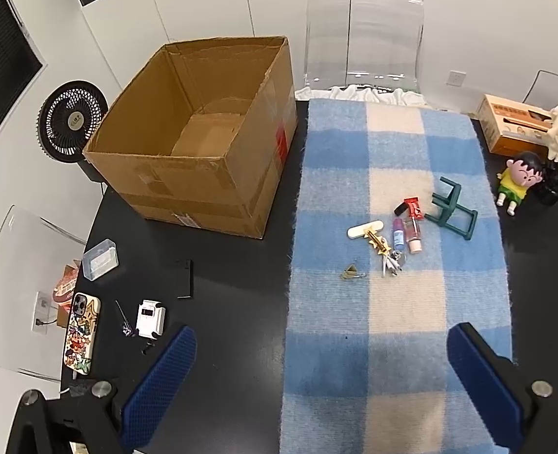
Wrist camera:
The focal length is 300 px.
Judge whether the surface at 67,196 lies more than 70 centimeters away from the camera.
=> Yep
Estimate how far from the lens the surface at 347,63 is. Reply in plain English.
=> It's 121.3 centimeters away.
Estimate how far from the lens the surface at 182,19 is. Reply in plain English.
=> 106.7 centimeters or so.
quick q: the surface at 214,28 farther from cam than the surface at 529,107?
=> Yep
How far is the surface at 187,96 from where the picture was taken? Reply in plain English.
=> Close to 62.2 centimeters.
